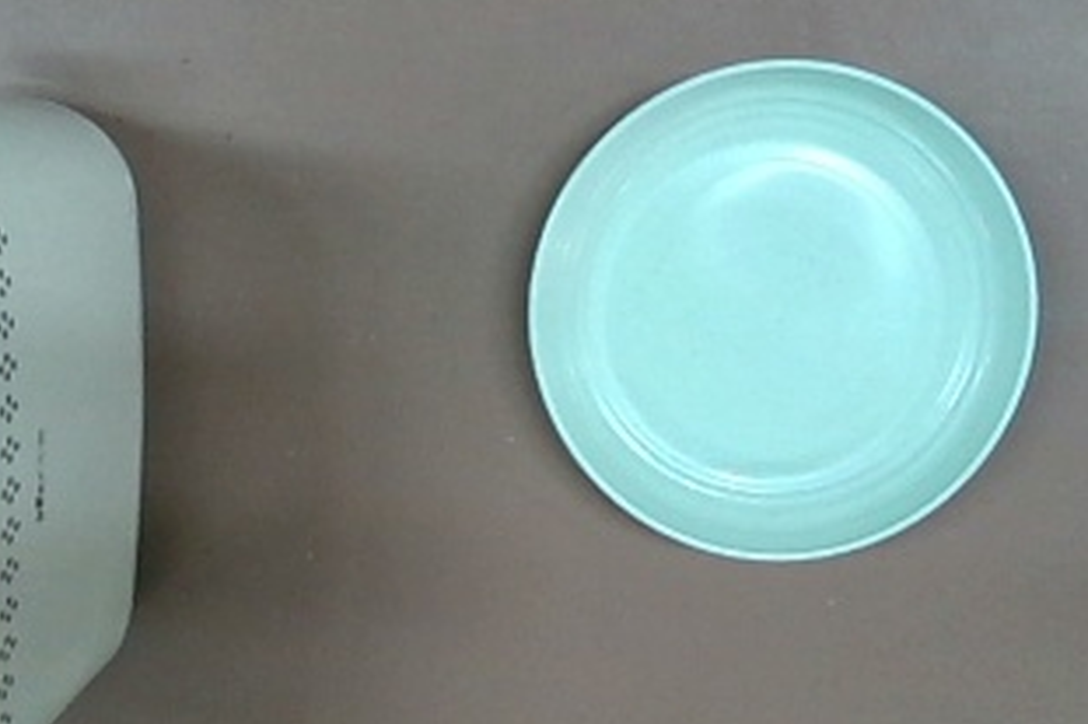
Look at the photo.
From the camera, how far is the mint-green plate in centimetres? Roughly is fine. 55 centimeters.
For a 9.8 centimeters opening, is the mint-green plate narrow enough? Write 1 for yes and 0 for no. 0
